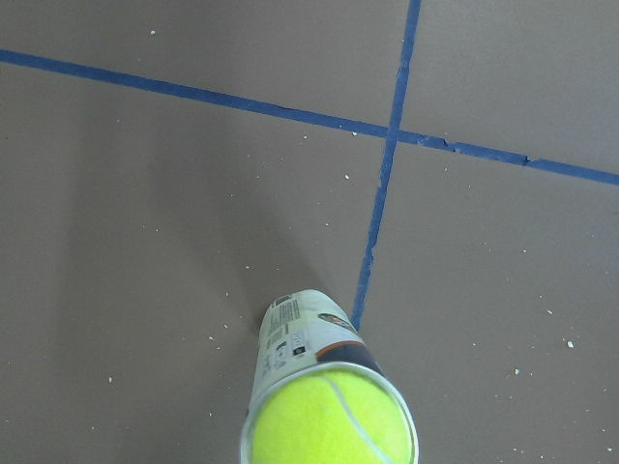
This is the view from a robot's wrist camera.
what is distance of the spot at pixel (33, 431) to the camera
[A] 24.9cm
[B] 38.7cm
[B]
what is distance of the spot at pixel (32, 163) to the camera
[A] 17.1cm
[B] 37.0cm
[B]
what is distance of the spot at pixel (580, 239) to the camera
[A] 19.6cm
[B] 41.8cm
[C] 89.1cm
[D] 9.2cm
[B]
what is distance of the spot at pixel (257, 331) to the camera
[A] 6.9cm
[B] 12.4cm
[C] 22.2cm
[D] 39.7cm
[D]
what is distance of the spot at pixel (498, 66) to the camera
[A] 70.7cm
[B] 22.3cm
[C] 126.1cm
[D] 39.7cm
[D]
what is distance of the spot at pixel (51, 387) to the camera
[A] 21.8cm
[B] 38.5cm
[B]
